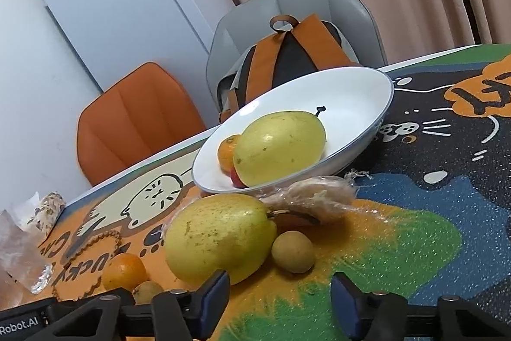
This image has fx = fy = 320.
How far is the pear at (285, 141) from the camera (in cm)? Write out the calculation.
True size: about 7.5 cm
Endpoints: (233, 162), (323, 127)
Apparent size = sqrt((323 - 233)^2 + (162 - 127)^2) = 97 px
Depth = focal length * true size / apparent size = 320 * 7.5 / 97 = 24.7 cm
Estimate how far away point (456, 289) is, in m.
0.144
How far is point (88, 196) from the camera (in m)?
0.621
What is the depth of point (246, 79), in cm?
71.2
